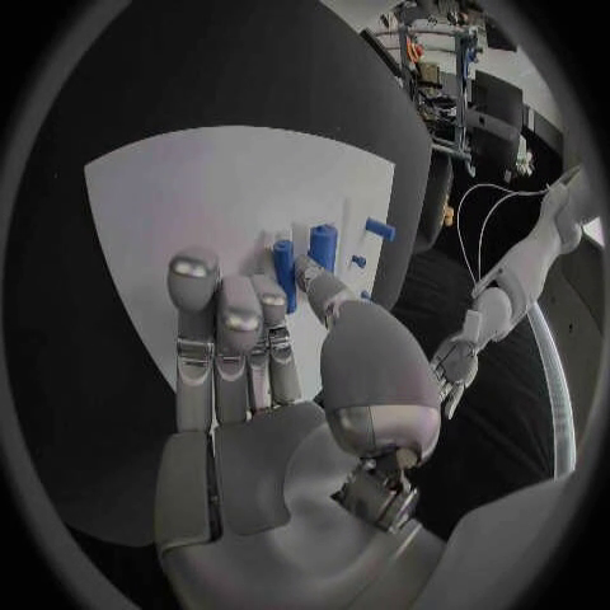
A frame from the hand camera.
1. How far is the surface at (211,239) from where the picture was taken? Report lengths in mm.
Judging by eye, the surface at (211,239) is 104 millimetres from the camera.
2. distance from camera to the small blue peg near (379,229)? Report lengths in mm. If something is missing from the image, reply 'can't see it'.
From the lens, the small blue peg near (379,229) is about 211 millimetres away.
3. Locate a blue cylinder and estimate the distance from the camera (mm). If something is missing from the image, reply 'can't see it'.
(324,243), 143 millimetres
4. What depth does the camera see the surface at (324,159) at? Report lengths in mm.
The depth at the surface at (324,159) is 141 millimetres.
